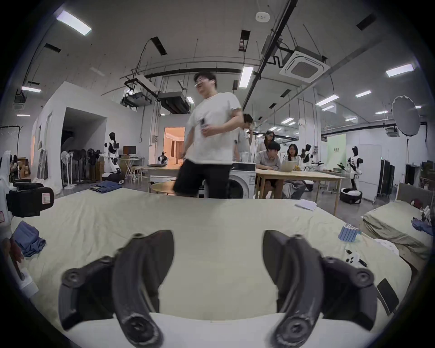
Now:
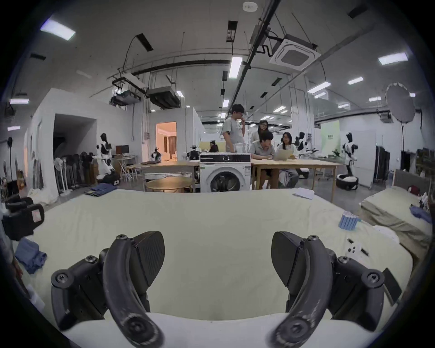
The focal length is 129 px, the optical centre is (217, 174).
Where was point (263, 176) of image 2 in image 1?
[267, 187]
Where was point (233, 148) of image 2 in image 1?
[238, 157]
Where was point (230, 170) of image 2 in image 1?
[235, 178]
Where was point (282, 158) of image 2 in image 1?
[287, 169]
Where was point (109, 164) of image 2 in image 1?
[115, 163]
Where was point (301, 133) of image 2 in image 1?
[307, 145]
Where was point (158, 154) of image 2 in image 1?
[164, 158]
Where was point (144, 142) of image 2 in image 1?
[152, 144]
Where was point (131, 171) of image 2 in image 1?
[136, 172]
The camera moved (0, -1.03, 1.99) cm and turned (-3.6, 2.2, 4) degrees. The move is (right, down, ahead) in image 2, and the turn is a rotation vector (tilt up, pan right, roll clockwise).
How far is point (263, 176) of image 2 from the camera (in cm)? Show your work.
Same point in image 1: (267, 187)
Lens distortion: small
Corrected for the turn = (267, 187) rotated by (3.6, -2.2, -4) degrees = (262, 175)
Parallax in x = 262 - 263 = -1 px, too small to triangulate
Estimated depth: about 202.3 cm
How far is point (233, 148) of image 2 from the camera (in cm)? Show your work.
Same point in image 1: (238, 157)
Lens distortion: small
Corrected for the turn = (238, 157) rotated by (3.6, -2.2, -4) degrees = (232, 148)
Parallax in x = 232 - 233 = -1 px, too small to triangulate
Estimated depth: about 184.3 cm
